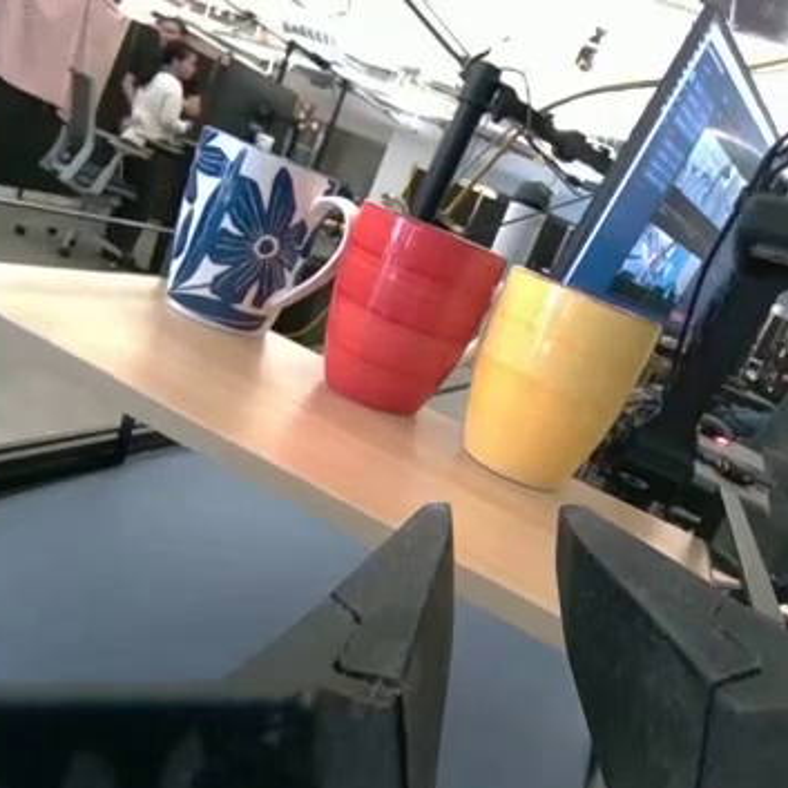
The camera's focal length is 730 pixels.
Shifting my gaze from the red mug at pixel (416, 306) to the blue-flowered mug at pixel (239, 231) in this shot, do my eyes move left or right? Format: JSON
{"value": "left"}
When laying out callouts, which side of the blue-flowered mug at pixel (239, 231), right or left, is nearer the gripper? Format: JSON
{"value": "right"}
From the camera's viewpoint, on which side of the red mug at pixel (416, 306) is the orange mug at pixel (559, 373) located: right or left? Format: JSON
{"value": "right"}
